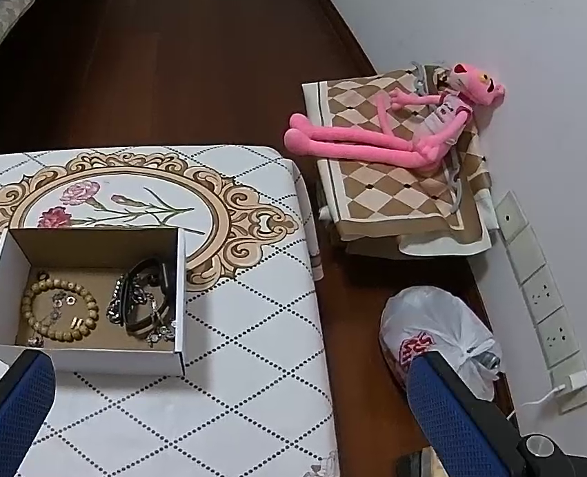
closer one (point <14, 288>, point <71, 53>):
point <14, 288>
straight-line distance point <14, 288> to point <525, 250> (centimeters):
83
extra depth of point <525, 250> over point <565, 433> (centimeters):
15
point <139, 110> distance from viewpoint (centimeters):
119
